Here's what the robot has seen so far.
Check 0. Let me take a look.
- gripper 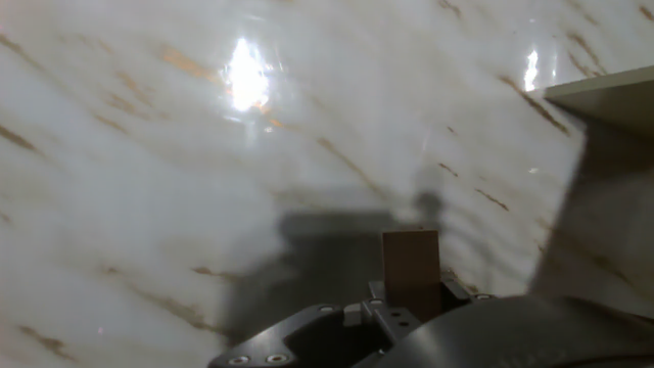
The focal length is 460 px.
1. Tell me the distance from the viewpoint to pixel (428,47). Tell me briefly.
Roughly 41.4 cm from the viewpoint.
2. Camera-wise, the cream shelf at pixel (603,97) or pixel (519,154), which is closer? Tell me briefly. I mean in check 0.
The closer one is the cream shelf at pixel (603,97).
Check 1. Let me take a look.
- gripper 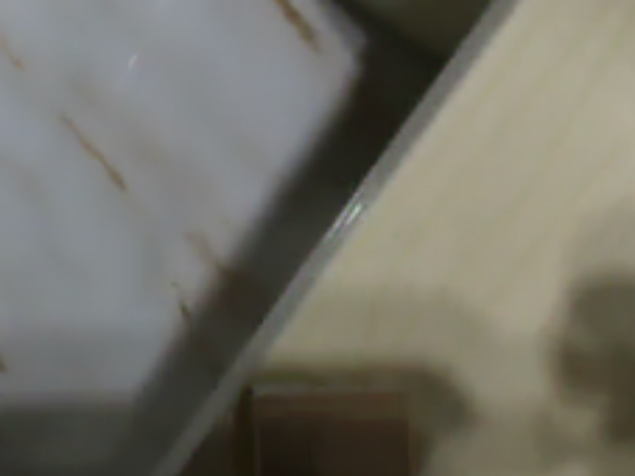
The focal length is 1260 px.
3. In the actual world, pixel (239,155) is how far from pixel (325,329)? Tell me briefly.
Around 26.7 cm.
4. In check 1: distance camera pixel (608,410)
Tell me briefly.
Roughly 25.2 cm from the viewpoint.
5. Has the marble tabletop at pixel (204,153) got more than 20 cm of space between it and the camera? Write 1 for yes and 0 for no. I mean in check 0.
1
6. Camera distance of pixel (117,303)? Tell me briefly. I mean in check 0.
Its depth is about 39.6 cm.
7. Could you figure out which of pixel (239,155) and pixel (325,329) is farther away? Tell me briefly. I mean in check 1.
Pixel (239,155) lies farther out.
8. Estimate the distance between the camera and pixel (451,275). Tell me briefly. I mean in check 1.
Close to 23.7 cm.
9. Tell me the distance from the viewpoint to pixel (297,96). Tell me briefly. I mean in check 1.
About 49.6 cm from the camera.
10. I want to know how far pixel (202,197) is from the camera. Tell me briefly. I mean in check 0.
Roughly 39.8 cm.
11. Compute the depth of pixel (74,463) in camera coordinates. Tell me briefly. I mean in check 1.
48.4 cm, roughly.
